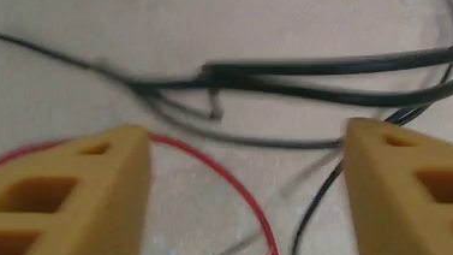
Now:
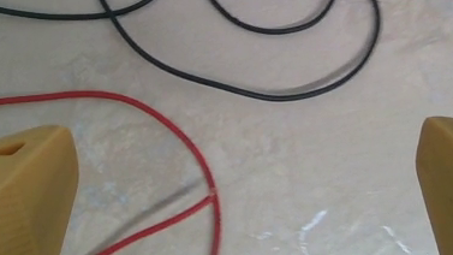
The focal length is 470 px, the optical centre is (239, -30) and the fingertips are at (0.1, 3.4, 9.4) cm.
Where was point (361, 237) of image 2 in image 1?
out of view
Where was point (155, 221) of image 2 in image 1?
out of view
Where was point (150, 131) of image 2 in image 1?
[199, 177]
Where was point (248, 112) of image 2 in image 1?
[307, 154]
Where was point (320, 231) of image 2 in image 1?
out of view
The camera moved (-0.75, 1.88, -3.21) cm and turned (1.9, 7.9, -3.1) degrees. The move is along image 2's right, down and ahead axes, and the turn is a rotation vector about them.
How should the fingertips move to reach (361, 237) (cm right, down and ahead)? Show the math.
Match in image 1: out of view, so can't triangulate
Depth by eye ~ 24.0 cm
Right of the camera ~ 6.3 cm
Down from the camera ~ 13.8 cm
Offset = (right, down, depth) - fingertips = (6.3, 13.8, 24.0) - (0.1, 3.4, 9.4) = (6.2, 10.4, 14.6) cm
Would the fingertips close on that exact spot? no
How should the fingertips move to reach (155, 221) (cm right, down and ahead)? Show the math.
Match in image 1: out of view, so can't triangulate
Depth by eye ~ 22.8 cm
Right of the camera = (x - centre x) * depth / focal length = (155 - 239) * 22.8 / 470 = -4.1 cm
Down from the camera = (y - centre y) * depth / focal length = (221 - (-30)) * 22.8 / 470 = 12.2 cm
Offset = (right, down, depth) - fingertips = (-4.1, 12.2, 22.8) - (0.1, 3.4, 9.4) = (-4.2, 8.8, 13.4) cm
Would the fingertips close on that exact spot? no
